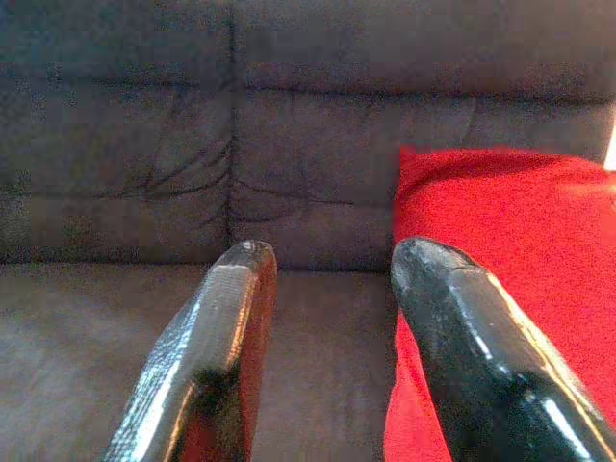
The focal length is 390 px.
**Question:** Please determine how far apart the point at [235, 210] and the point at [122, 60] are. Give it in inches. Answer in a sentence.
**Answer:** Measured in 3D, the distance from the point at [235, 210] to the point at [122, 60] is 11.0 in.

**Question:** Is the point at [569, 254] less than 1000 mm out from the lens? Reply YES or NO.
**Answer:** YES

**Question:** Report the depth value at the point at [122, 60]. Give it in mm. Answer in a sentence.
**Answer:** In camera coordinates, the point at [122, 60] has a depth of 580 mm.

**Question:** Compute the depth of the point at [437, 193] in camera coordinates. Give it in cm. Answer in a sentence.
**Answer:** Looking through the camera, the point at [437, 193] is about 58.3 cm away.

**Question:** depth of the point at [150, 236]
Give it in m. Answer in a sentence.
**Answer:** The distance from the camera to the point at [150, 236] is 0.641 m.

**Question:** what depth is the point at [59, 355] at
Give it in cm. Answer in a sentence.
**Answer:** Measured from the camera, the point at [59, 355] is 45.9 cm away.

